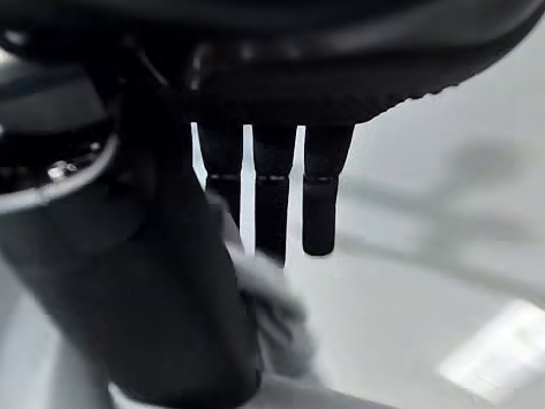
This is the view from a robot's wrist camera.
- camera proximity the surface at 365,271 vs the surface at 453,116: the surface at 453,116
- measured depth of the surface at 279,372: 9 cm
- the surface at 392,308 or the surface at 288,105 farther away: the surface at 392,308
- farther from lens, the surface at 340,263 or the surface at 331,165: the surface at 340,263
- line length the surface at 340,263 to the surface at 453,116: 18 cm
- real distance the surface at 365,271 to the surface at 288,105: 36 cm
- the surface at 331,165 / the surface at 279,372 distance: 8 cm
